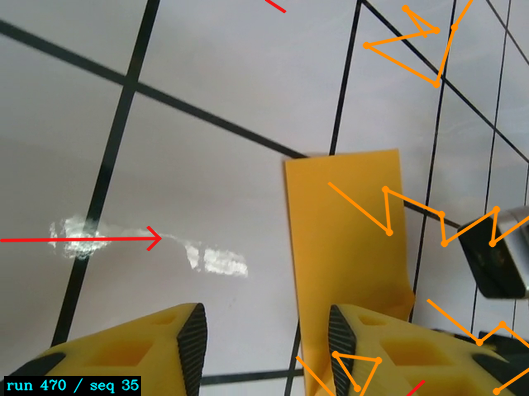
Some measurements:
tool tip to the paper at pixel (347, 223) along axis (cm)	8
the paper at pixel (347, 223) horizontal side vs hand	right
